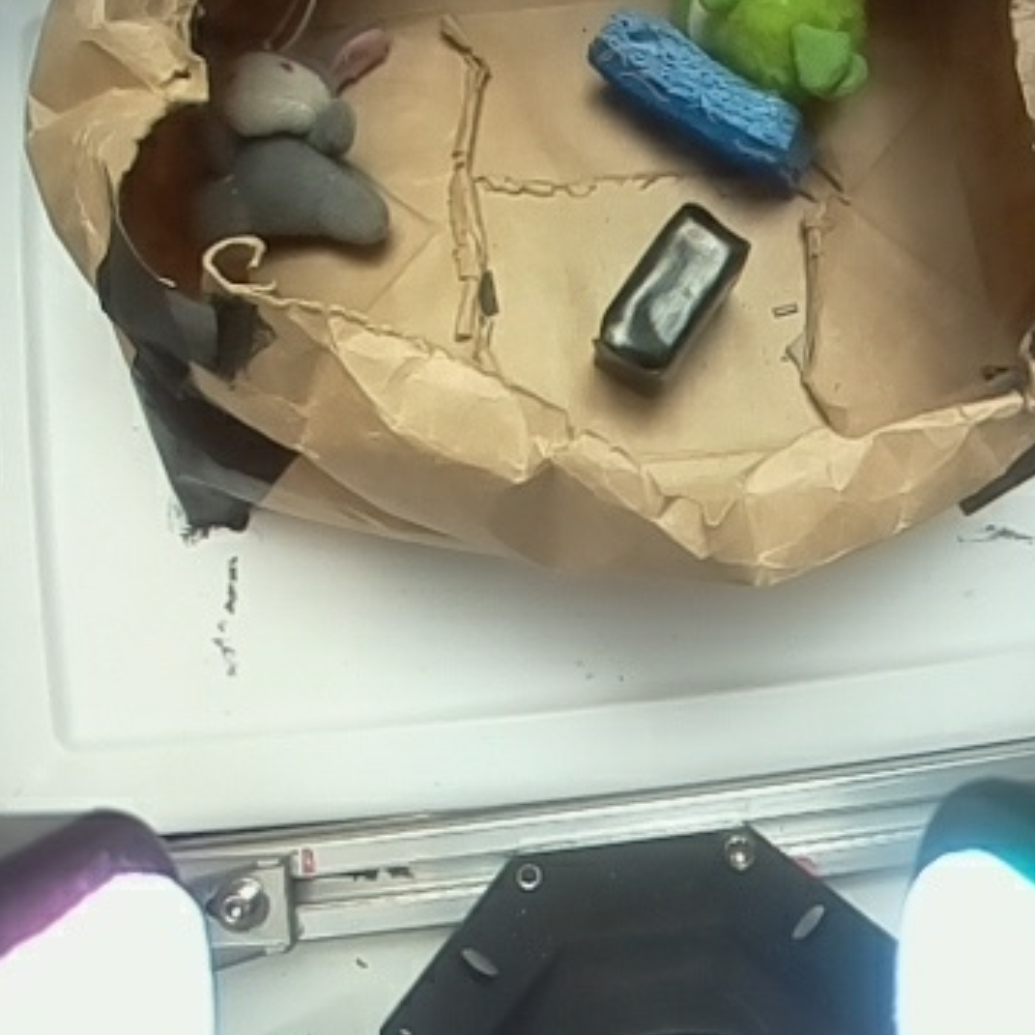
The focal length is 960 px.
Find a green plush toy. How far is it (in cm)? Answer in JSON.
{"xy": [769, 10], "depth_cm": 25.8}
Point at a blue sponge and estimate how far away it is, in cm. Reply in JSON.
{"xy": [642, 56], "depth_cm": 28.1}
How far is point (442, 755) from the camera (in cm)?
28.8
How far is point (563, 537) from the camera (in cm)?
19.2
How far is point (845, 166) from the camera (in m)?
0.302
